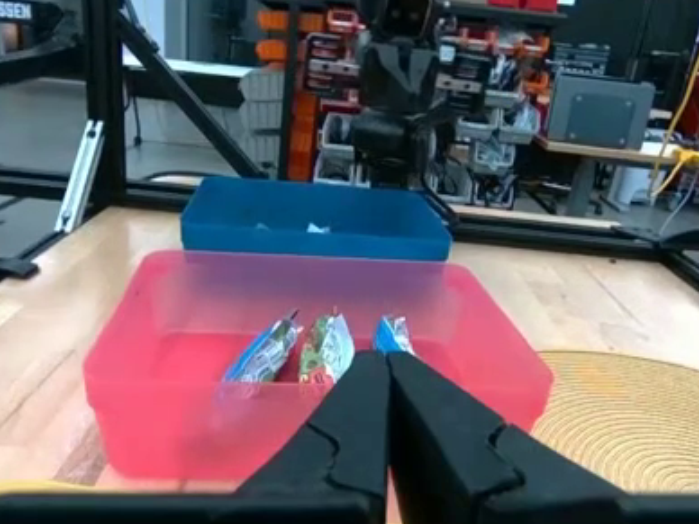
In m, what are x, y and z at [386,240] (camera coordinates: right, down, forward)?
(0.029, -0.017, 0.466)

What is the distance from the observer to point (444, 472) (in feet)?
0.218

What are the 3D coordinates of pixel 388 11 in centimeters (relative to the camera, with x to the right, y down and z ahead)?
(3.7, -24.3, 57.0)

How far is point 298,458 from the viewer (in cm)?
6.4

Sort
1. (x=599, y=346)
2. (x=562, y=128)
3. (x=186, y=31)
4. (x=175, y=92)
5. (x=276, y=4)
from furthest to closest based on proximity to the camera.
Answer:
(x=186, y=31), (x=276, y=4), (x=562, y=128), (x=175, y=92), (x=599, y=346)

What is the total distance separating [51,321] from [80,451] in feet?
0.571

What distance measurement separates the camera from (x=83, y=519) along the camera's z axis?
3.3cm

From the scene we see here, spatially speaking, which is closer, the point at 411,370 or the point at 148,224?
the point at 411,370

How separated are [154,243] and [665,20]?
3875 mm

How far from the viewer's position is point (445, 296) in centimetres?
46.4

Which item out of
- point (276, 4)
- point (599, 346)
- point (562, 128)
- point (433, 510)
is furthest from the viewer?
point (276, 4)

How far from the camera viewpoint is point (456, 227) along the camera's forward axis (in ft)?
2.496

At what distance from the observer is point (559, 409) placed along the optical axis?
41.8 cm

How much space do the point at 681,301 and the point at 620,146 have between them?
1848 mm

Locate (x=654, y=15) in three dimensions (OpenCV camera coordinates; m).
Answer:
(1.825, -1.477, 3.554)

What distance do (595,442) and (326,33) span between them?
2.341 m

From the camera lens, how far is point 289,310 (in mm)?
470

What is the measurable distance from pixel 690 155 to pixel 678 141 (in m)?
0.240

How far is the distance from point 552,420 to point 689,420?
0.107 m

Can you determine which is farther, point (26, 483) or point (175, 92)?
point (175, 92)

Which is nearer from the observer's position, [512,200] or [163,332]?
[163,332]

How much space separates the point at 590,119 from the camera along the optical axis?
7.420 feet

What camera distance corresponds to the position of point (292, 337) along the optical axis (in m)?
0.437
